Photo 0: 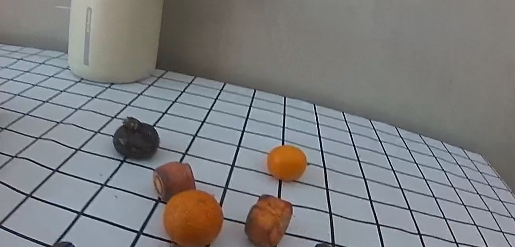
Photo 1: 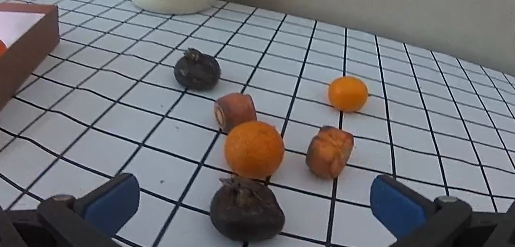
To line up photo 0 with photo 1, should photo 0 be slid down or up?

up

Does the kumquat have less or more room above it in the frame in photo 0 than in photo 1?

more

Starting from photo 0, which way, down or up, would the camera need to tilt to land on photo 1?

down

